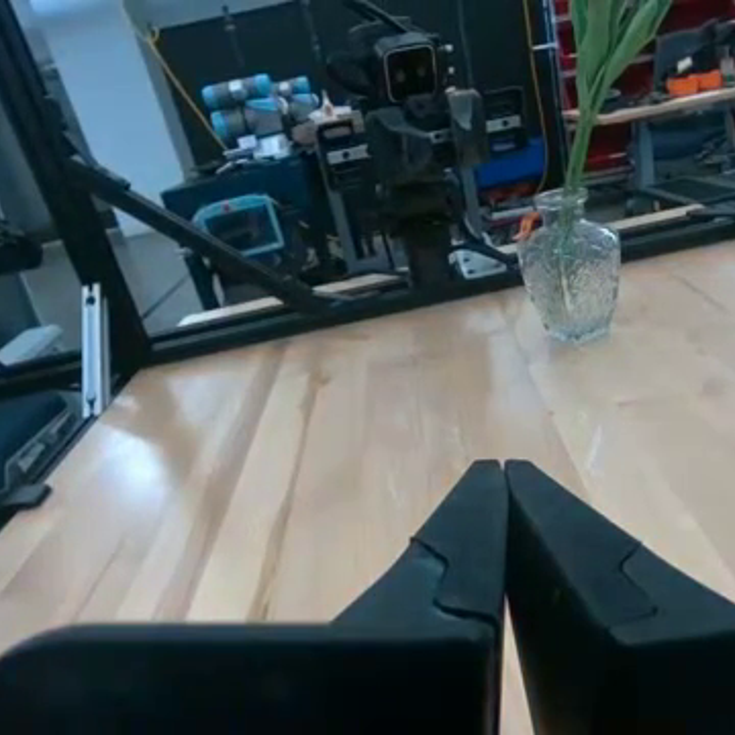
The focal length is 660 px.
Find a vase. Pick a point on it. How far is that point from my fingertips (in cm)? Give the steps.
Where the fingertips would meet: pixel (508, 484), depth ~ 10.9 cm
Vase: pixel (570, 254), depth ~ 55.6 cm
Ahead = object depth - fingertip depth = 55.6 - 10.9 = 44.7 cm
Right of the fingertips ~ 9.6 cm
Down from the fingertips ~ -11.8 cm
Total distance = sqrt(ahead**2 + right**2 + down**2) = sqrt(44.7**2 + 9.6**2 + (-11.8)**2) = 47.2 cm
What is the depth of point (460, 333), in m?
0.667
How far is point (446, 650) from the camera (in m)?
0.034
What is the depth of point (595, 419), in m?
0.463
